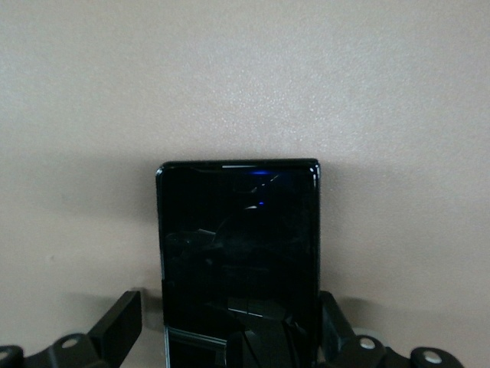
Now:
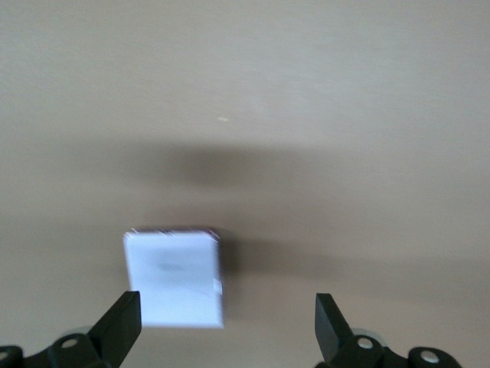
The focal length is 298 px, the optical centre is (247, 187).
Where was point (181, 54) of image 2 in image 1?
out of view
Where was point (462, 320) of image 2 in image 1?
out of view
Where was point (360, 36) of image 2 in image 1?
out of view
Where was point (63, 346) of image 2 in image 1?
on the gripper
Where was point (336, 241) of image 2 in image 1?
[61, 285]
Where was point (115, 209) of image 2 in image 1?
out of view
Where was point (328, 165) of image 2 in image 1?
[32, 155]
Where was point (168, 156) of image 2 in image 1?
out of view
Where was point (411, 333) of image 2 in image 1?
out of view
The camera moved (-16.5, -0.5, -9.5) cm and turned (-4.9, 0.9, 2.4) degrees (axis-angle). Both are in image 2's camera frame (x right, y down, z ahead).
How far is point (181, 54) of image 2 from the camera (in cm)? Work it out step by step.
Same point in image 1: out of view, so can't triangulate
Depth: about 21.4 cm
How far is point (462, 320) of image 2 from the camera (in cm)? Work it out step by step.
Same point in image 1: out of view, so can't triangulate
Depth: about 25.4 cm
